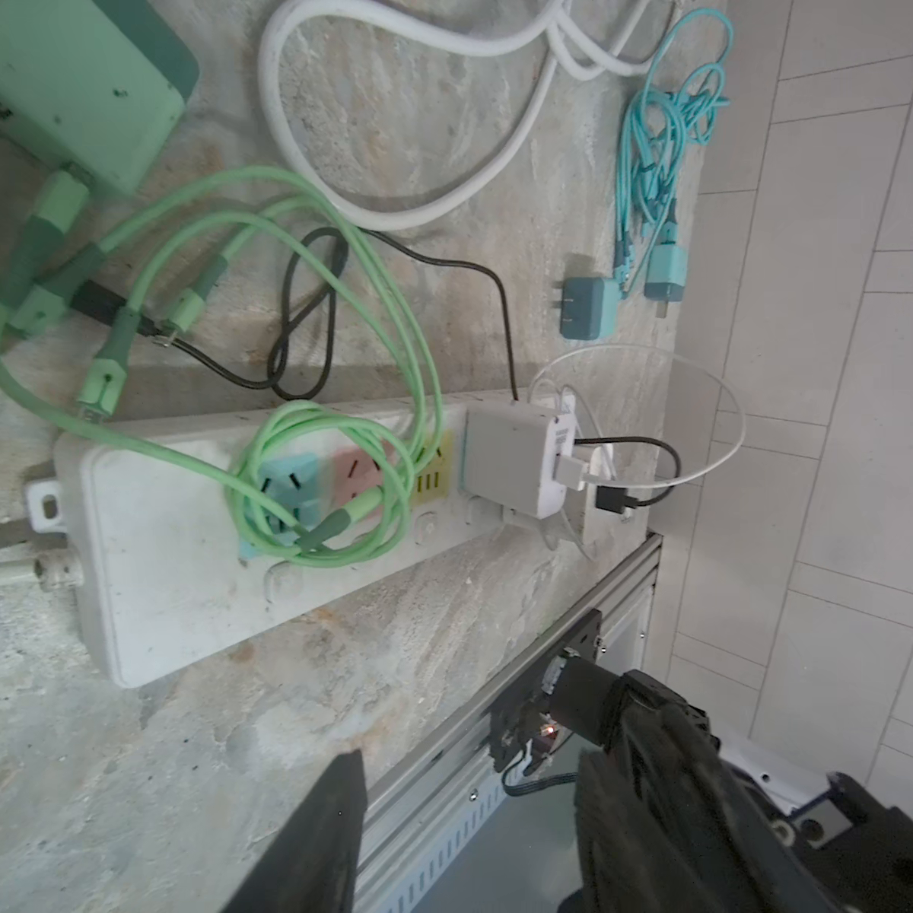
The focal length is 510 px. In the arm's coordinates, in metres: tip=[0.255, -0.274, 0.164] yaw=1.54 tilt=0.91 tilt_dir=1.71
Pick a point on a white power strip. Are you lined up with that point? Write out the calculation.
White power strip: pixel (179, 594)
Spot straight below the gripper: (160, 572)
Error right in the image ≈ 0.004 m
Error up in the image ≈ -0.010 m
Image right, in the arm's axes = (cos(yaw), sin(yaw)) = (cos(1.54), sin(1.54)) = (0.031, 1.000)
Image up, in the arm's axes = (-sin(yaw), cos(yaw)) = (-1.000, 0.031)
Move = error right × image right + error up × image up = 0.004 × (0.031, 1.000) + (-0.010) × (-1.000, 0.031) = (0.010, 0.004) m
Goal = tip + move = (0.255, -0.274) + (0.010, 0.004) = (0.265, -0.270) m
Distance to move = √(0.010² + 0.004²) = 0.011 m
Lined up (within 0.02 m)? 0.011 < 0.02, so yes
